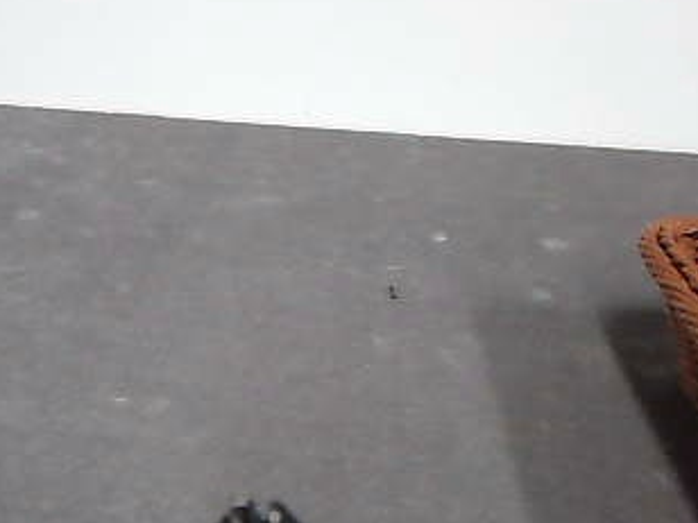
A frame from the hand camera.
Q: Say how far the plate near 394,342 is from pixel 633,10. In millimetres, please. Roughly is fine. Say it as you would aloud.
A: Not found.
